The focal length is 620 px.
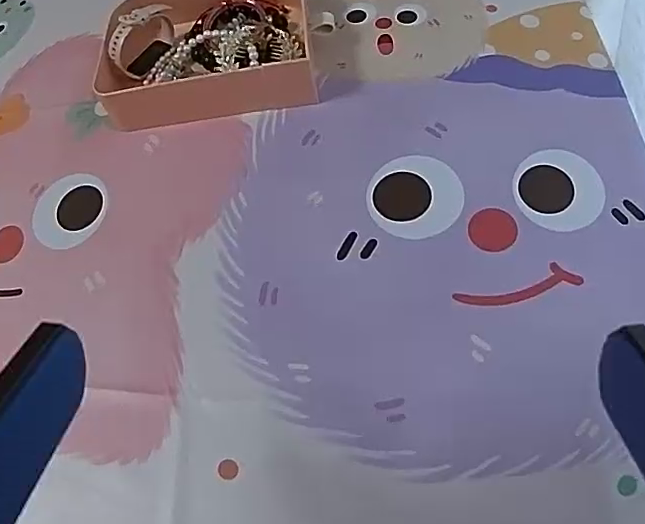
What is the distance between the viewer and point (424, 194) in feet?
1.369

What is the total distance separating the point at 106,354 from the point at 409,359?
19.8 cm

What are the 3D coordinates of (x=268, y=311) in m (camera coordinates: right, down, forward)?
(-0.035, 0.032, 0.394)

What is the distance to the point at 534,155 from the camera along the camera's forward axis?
419 millimetres

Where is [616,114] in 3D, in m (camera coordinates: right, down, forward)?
(0.228, -0.107, 0.425)

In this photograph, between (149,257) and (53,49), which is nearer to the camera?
(149,257)

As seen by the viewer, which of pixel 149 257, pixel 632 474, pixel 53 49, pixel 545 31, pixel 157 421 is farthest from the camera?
pixel 53 49

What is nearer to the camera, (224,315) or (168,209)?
(224,315)

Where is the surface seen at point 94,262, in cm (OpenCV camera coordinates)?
(-16.6, 0.5, 42.8)

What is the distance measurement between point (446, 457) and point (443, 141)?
225 millimetres

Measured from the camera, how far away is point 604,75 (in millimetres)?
444

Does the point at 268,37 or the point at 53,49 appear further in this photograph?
the point at 53,49

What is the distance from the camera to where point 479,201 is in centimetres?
41.0

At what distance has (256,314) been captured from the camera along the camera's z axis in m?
0.395

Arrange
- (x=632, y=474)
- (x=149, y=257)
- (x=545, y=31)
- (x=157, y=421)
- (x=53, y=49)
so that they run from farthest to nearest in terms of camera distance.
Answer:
(x=53, y=49) → (x=545, y=31) → (x=149, y=257) → (x=157, y=421) → (x=632, y=474)

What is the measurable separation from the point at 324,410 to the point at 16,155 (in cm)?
34.8

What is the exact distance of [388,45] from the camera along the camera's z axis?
1.602ft

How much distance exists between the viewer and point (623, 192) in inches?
15.56

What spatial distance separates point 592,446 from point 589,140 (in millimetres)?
225

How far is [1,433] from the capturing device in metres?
0.085

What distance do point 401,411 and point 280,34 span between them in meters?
0.319

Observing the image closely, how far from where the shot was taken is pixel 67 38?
55.5cm

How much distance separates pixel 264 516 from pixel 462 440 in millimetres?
122
